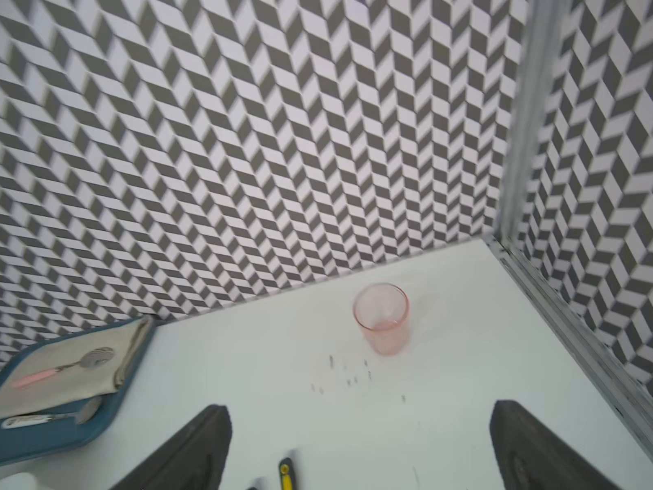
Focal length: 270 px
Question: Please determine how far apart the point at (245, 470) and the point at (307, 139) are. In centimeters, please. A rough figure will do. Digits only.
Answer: 42

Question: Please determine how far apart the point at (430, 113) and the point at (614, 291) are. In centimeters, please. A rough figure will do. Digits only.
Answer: 33

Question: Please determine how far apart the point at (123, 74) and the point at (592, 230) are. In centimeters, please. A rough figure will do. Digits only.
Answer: 63

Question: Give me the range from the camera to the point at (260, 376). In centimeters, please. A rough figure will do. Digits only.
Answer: 42

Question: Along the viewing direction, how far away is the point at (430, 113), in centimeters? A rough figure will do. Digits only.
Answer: 40

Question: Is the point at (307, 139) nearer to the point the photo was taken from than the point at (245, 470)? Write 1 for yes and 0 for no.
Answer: 0

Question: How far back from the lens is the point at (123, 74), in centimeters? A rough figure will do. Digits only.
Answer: 35

